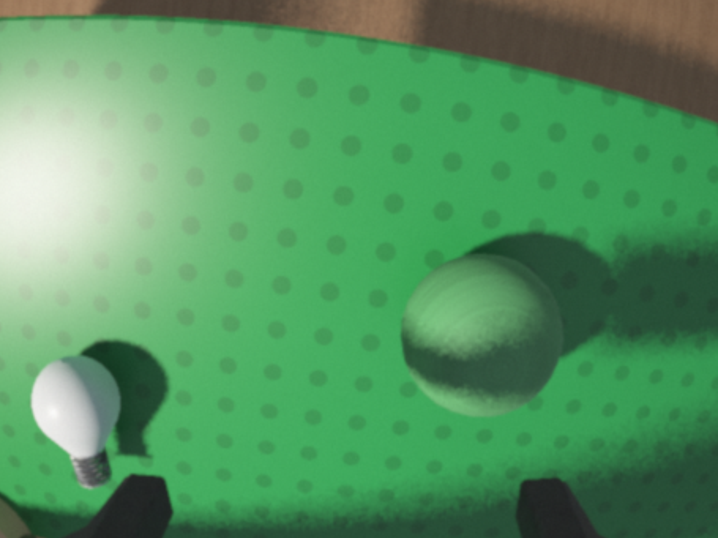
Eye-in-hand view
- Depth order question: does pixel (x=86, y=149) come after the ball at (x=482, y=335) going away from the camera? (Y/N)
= Y
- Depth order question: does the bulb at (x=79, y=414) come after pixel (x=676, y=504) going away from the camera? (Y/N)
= N
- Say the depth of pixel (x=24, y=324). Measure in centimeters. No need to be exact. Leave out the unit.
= 22
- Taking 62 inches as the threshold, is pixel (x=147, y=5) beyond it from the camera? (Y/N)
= N
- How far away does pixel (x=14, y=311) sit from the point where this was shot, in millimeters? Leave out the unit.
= 223
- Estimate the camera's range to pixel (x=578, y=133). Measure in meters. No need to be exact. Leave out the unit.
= 0.20
